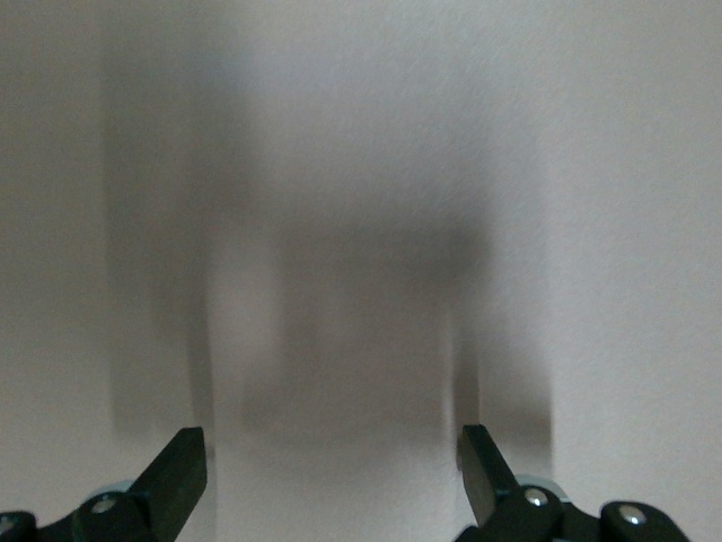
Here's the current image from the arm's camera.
camera proximity the spot at pixel 504,504 vs the spot at pixel 67,285 = spot at pixel 504,504
straight-line distance the spot at pixel 468,434 to the spot at pixel 660,299 (millimeters) = 75
camera range to the spot at pixel 283,58 (millimeters) = 147
real distance the spot at pixel 659,155 to the spot at pixel 41,429 (millimeters) = 231
the spot at pixel 659,155 camera range (millimeters) = 139
the spot at pixel 660,299 distance to camera (millimeters) = 140
sensor-to-spot at pixel 41,429 distance (millimeters) = 155
